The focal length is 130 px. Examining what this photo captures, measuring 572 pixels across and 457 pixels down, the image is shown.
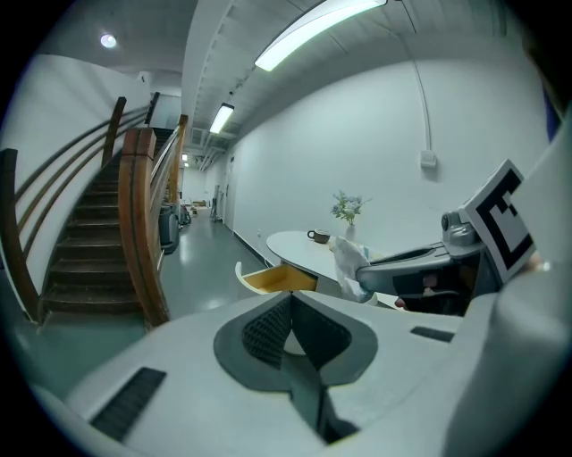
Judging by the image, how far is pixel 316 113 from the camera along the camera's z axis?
1.064 meters

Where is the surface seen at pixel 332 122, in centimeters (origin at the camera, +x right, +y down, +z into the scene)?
(37.7, -89.1, 94.7)

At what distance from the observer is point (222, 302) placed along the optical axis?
42.13 inches

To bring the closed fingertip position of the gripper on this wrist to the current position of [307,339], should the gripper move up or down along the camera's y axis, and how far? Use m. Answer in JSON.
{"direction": "down", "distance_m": 0.027}

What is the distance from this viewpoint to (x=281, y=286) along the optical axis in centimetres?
69.7

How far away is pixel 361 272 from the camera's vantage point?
0.449ft

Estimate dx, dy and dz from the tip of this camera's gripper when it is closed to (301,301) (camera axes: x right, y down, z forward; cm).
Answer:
(0.1, -0.2, -2.3)

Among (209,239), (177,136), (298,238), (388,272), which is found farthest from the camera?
(209,239)

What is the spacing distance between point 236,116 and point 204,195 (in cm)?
292.1

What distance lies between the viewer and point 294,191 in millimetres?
1328

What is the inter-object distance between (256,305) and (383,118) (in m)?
1.174

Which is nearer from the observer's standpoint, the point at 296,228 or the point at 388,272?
the point at 388,272

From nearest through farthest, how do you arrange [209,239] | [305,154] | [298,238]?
[298,238]
[305,154]
[209,239]

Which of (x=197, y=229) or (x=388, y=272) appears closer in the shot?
(x=388, y=272)

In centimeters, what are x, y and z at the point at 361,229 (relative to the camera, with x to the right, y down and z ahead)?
(48.8, 1.7, 83.7)

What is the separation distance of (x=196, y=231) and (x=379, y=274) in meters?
3.327

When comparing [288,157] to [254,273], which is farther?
[288,157]

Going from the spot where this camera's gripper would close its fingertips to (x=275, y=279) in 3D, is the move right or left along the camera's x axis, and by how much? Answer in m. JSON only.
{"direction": "left", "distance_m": 0.077}

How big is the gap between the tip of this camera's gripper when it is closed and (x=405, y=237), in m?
0.838

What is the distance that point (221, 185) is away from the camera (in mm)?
3649

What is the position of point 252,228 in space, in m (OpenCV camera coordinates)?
(-0.570, 0.027, 2.092)

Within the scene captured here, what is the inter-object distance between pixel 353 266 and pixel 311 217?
3.397 feet

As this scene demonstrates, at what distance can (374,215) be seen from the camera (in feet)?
2.523

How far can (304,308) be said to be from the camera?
0.083m

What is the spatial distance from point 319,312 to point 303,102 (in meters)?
1.845

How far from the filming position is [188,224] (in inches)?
119.20

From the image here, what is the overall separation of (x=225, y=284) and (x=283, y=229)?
0.877 metres
